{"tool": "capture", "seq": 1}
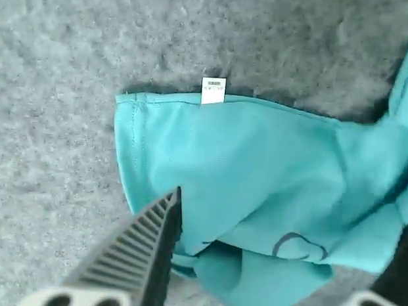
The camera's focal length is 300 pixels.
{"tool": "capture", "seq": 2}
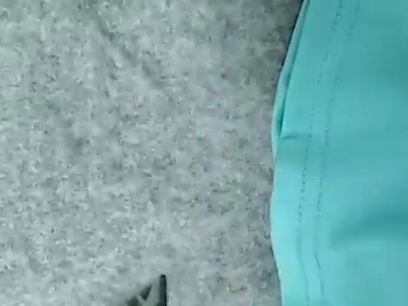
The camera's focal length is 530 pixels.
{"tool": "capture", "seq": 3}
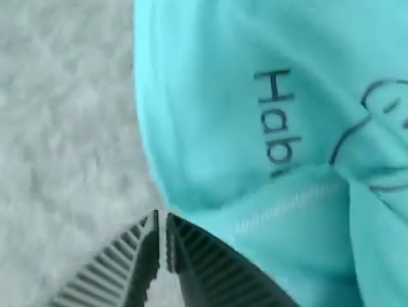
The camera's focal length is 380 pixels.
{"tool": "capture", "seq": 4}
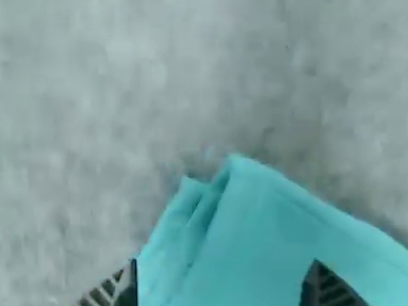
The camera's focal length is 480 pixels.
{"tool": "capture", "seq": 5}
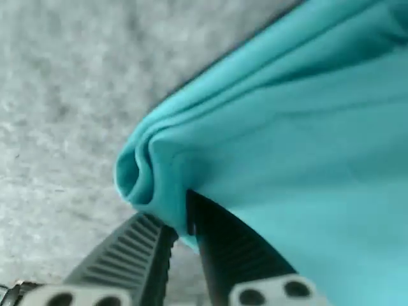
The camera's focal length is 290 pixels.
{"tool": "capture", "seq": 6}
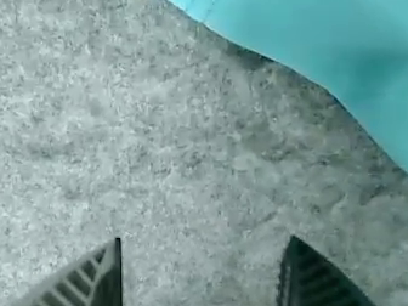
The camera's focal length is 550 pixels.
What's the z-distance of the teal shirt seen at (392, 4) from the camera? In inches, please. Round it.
about 7 inches
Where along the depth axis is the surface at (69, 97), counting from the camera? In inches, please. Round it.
about 7 inches
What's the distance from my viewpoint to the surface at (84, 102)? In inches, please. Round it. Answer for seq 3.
about 8 inches
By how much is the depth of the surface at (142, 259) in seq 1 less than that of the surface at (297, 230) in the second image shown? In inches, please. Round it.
4 inches
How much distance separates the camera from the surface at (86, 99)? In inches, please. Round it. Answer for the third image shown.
about 8 inches
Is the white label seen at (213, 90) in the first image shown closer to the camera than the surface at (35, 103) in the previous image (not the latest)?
no
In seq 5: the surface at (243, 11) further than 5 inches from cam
no
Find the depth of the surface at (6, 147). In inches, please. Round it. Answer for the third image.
about 8 inches
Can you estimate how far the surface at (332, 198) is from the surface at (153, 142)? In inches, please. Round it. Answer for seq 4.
about 3 inches
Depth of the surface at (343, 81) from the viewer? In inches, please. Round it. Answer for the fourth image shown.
about 8 inches
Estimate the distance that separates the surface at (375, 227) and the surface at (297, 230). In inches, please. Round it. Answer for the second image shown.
about 1 inch
